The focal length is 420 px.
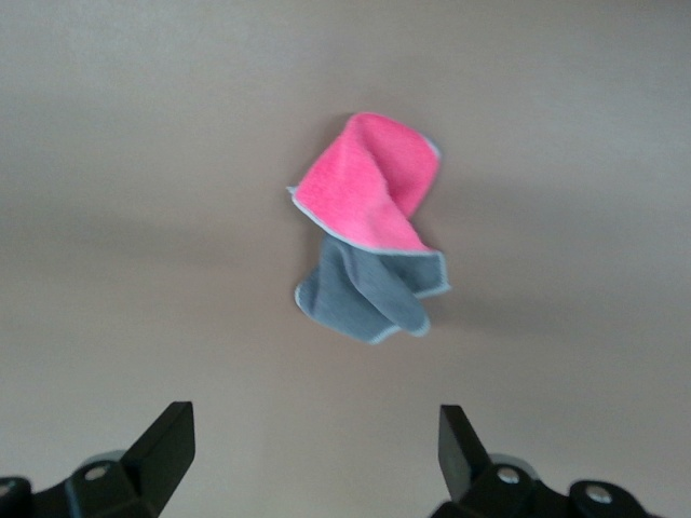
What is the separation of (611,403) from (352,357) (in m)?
0.28

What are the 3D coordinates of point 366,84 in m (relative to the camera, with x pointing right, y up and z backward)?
(0.015, 0.141, -0.333)

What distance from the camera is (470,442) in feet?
0.39

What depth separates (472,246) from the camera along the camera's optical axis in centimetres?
37.7

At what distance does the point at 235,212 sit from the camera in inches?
14.53

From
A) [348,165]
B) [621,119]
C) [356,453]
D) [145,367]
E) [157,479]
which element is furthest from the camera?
[356,453]

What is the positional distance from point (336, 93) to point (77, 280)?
0.971 ft

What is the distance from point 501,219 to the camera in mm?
368

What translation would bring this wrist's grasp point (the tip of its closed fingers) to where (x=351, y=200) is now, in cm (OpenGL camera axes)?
(1.3, 10.5, -14.8)

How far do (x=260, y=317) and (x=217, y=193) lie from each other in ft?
0.41

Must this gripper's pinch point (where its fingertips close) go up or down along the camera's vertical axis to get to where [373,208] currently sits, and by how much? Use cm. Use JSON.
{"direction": "up", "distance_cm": 9.8}

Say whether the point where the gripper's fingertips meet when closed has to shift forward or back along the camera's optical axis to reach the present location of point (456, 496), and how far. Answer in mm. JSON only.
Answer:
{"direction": "back", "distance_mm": 44}

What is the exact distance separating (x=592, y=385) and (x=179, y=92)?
0.47 m

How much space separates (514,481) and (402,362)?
0.32m

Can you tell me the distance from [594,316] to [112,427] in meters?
0.51

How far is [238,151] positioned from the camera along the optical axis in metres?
0.35

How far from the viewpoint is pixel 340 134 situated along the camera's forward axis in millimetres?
345

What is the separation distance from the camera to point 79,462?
469 millimetres

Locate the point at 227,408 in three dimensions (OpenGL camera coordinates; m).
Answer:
(-0.128, -0.156, -0.440)

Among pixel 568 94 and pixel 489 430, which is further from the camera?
pixel 489 430

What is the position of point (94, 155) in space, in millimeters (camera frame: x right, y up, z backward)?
(-216, 89, -353)

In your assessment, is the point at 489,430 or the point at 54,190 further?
the point at 489,430

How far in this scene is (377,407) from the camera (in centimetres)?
43.7

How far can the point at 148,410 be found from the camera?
1.453 feet

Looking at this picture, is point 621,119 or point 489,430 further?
point 489,430

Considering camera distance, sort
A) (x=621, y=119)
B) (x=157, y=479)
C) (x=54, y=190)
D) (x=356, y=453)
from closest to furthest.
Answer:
(x=157, y=479) → (x=621, y=119) → (x=54, y=190) → (x=356, y=453)

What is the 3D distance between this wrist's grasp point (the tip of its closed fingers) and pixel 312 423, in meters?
0.30
